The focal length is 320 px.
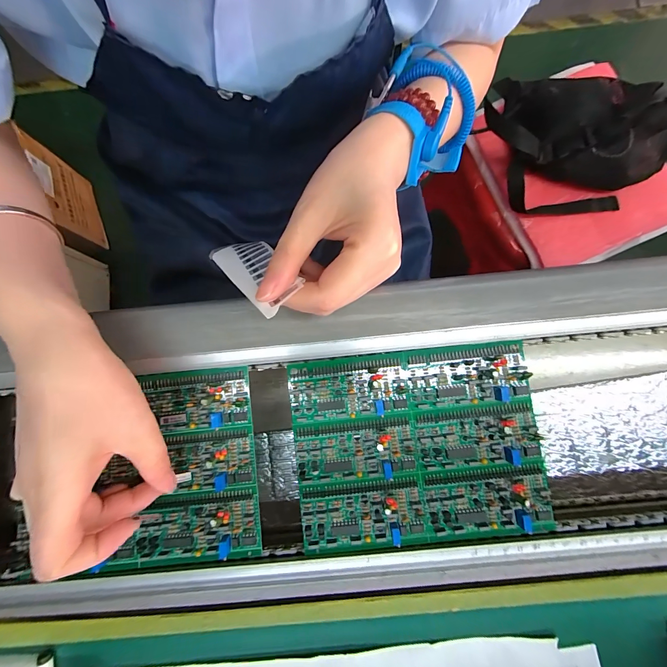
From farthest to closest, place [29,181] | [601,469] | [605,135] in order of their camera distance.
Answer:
[605,135] → [601,469] → [29,181]

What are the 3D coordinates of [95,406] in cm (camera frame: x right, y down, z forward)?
(-12.0, 3.7, 16.1)

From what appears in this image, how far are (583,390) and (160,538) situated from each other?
38.7 centimetres

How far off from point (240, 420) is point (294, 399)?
40 millimetres

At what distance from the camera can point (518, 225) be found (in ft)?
1.713

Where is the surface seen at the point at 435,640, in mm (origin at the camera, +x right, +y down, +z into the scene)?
(62, 187, 194)

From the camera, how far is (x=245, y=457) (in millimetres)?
221

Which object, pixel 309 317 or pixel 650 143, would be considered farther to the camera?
pixel 650 143

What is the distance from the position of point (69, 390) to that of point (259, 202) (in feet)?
0.913

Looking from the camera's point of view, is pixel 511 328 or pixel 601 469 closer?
pixel 511 328

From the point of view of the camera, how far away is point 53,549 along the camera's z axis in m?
0.150

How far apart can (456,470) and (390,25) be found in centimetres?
31.1

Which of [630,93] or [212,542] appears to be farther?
[630,93]

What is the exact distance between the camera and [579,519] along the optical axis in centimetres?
21.8

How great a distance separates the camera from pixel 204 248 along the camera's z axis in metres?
0.376

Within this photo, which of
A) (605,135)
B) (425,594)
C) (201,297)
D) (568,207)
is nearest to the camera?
(425,594)

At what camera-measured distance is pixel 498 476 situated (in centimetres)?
21.2

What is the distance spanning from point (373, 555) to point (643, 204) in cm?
64.3

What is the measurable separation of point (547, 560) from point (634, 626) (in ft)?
0.209

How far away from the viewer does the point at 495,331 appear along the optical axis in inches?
8.64

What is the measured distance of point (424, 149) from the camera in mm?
205

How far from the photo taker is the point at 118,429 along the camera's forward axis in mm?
169

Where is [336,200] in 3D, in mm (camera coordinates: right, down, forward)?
(1, -69, 167)
